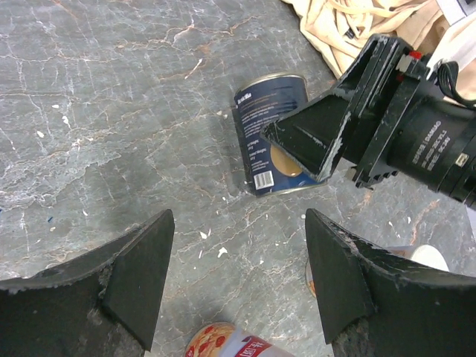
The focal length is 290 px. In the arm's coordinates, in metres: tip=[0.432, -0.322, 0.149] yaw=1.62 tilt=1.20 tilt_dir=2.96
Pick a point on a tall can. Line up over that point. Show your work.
Tall can: pixel (220, 338)
Going straight down, the gripper lands at: (167, 233)
Offset right in the picture ≈ 0.037 m
Offset up in the picture ≈ -0.083 m
Picture right, in the arm's axes = (cos(yaw), sin(yaw)) = (cos(1.62), sin(1.62)) = (-0.049, 0.999)
Picture up, in the arm's axes = (-sin(yaw), cos(yaw)) = (-0.999, -0.049)
Move = offset right · picture right + offset up · picture up = 0.037 · (-0.049, 0.999) + (-0.083) · (-0.999, -0.049) = (0.081, 0.041) m
Target = tip + move = (0.432, -0.322) + (0.081, 0.041) = (0.513, -0.281) m
Distance to move = √(0.081² + 0.041²) = 0.091 m
Lined up already (within 0.02 m)? 0.091 ≥ 0.02, so no
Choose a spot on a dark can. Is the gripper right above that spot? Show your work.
Dark can: pixel (275, 94)
Going straight down, the gripper lands at: (167, 233)
Offset right in the picture ≈ 0.070 m
Offset up in the picture ≈ 0.119 m
Picture right, in the arm's axes = (cos(yaw), sin(yaw)) = (cos(1.62), sin(1.62)) = (-0.049, 0.999)
Picture up, in the arm's axes = (-sin(yaw), cos(yaw)) = (-0.999, -0.049)
Move = offset right · picture right + offset up · picture up = 0.070 · (-0.049, 0.999) + 0.119 · (-0.999, -0.049) = (-0.122, 0.064) m
Target = tip + move = (0.432, -0.322) + (-0.122, 0.064) = (0.310, -0.258) m
Distance to move = √((-0.122)² + 0.064²) = 0.138 m
Lined up (within 0.02 m)? 0.138 ≥ 0.02, so no
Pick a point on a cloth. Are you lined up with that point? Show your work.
Cloth: pixel (338, 26)
Going straight down, the gripper lands at: (167, 233)
Offset right in the picture ≈ 0.214 m
Offset up in the picture ≈ 0.289 m
Picture right, in the arm's axes = (cos(yaw), sin(yaw)) = (cos(1.62), sin(1.62)) = (-0.049, 0.999)
Picture up, in the arm's axes = (-sin(yaw), cos(yaw)) = (-0.999, -0.049)
Move = offset right · picture right + offset up · picture up = 0.214 · (-0.049, 0.999) + 0.289 · (-0.999, -0.049) = (-0.299, 0.200) m
Target = tip + move = (0.432, -0.322) + (-0.299, 0.200) = (0.133, -0.122) m
Distance to move = √((-0.299)² + 0.200²) = 0.360 m
Lined up (within 0.02 m)? 0.360 ≥ 0.02, so no
